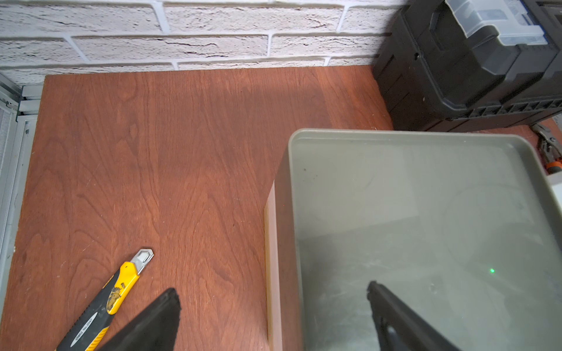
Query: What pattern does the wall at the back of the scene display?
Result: The wall displays a pattern of pale bricks.
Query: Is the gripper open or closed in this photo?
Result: The gripper is open.
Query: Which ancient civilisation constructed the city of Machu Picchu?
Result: The Inca civilisation
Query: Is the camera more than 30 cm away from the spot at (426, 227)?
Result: no
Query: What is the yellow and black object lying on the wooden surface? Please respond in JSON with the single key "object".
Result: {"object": "utility knife"}
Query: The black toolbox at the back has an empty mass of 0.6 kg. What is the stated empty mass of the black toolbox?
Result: The stated empty mass of the black toolbox is 0.6 kg.
